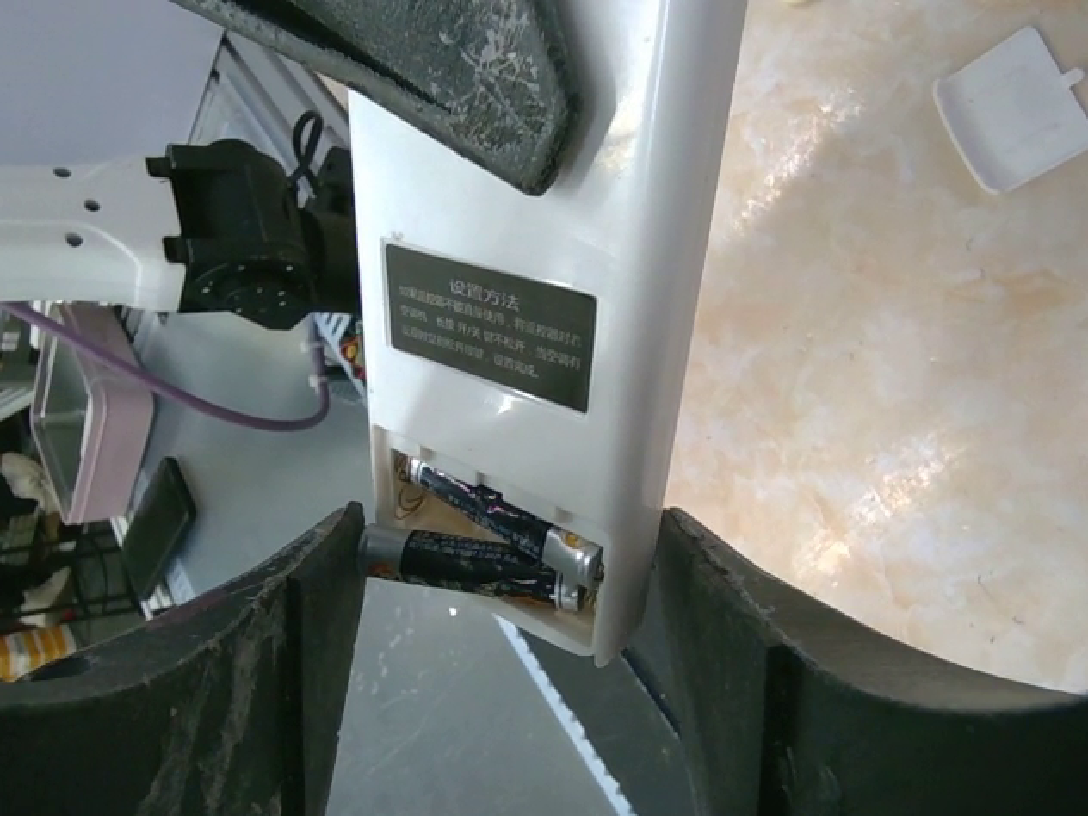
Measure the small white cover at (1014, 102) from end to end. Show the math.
Physical size ~ 4.8 cm
Opposite edges: (985, 54), (1054, 167)
Apparent size = sqrt((1054 - 985)**2 + (167 - 54)**2) = 132 px
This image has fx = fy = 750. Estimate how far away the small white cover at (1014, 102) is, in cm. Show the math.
Distance from the camera = focal length * physical size / apparent size = 750 * 4.8 / 132 = 27.3 cm
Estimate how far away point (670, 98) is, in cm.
7.9
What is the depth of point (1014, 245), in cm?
26.3
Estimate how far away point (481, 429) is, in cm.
11.5
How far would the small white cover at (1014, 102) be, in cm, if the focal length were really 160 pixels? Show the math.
Distance from the camera = focal length * physical size / apparent size = 160 * 4.8 / 132 = 5.8 cm
